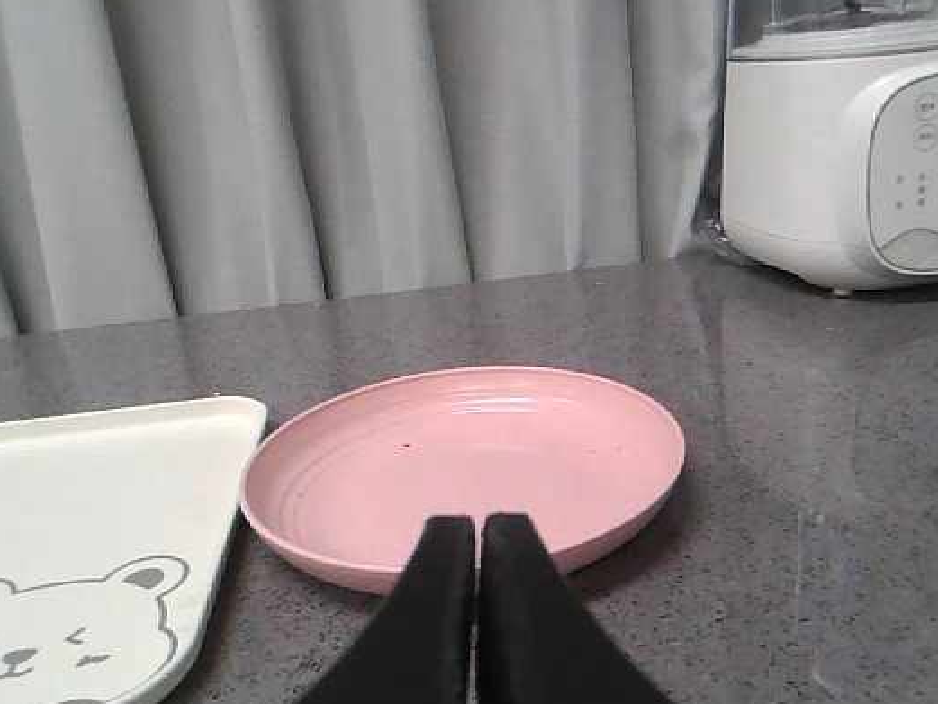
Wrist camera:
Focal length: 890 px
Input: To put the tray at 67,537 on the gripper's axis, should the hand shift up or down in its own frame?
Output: Down.
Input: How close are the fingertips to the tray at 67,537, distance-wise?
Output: 35.1cm.
